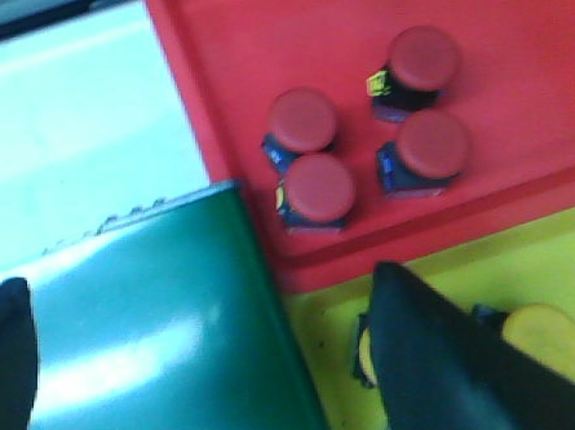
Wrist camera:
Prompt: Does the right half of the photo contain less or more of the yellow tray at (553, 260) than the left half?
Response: More

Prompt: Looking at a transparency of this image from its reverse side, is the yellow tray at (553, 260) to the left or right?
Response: Left

